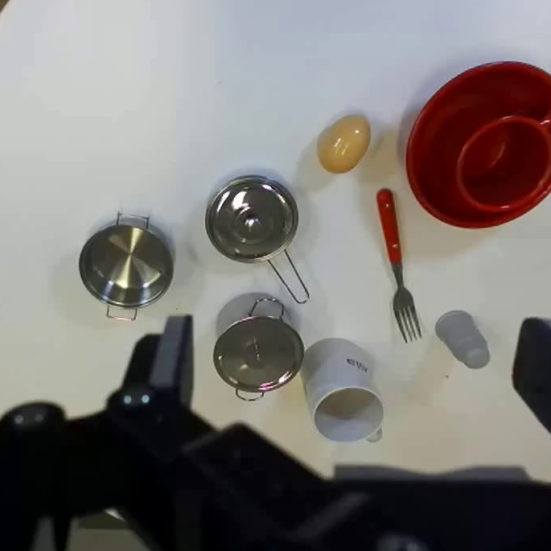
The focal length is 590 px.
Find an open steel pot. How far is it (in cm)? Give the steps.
Position in the image: (126, 265)
Edges: (92, 294), (163, 236)
Size in the image = √((163 − 92)² + (294 − 236)²) = 92 px
Physical size ≈ 10.2 cm
Depth = focal length × physical size / size in the image = 590 × 10.2 / 92 = 65.4 cm
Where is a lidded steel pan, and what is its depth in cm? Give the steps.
Position in the image: (252, 219)
Edges: (251, 262), (293, 197)
Size in the image = √((293 − 251)² + (262 − 197)²) = 77 px
Physical size ≈ 8.3 cm
Depth = focal length × physical size / size in the image = 590 × 8.3 / 77 = 63.6 cm
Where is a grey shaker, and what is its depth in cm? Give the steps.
Position in the image: (462, 339)
Edges: (444, 314), (487, 364)
Size in the image = √((487 − 444)² + (364 − 314)²) = 66 px
Physical size ≈ 8.0 cm
Depth = focal length × physical size / size in the image = 590 × 8.0 / 66 = 71.5 cm
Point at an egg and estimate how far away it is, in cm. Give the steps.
Position in the image: (345, 144)
Edges: (321, 166), (368, 119)
Size in the image = √((368 − 321)² + (166 − 119)²) = 66 px
Physical size ≈ 6.4 cm
Depth = focal length × physical size / size in the image = 590 × 6.4 / 66 = 57.2 cm
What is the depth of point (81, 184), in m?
0.632
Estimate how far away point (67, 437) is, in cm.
10.5
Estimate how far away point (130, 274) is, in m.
0.659
